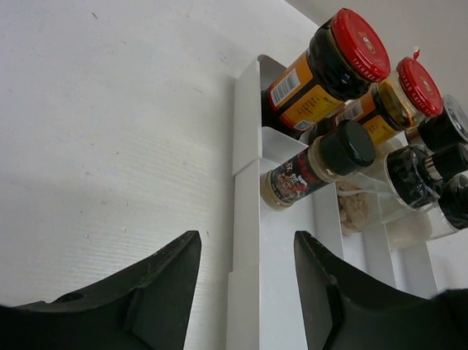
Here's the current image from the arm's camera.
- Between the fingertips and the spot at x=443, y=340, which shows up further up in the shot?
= The fingertips
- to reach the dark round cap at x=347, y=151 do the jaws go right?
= Yes
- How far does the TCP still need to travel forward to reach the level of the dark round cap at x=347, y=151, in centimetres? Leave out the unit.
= 9.6
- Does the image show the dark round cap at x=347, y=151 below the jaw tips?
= No
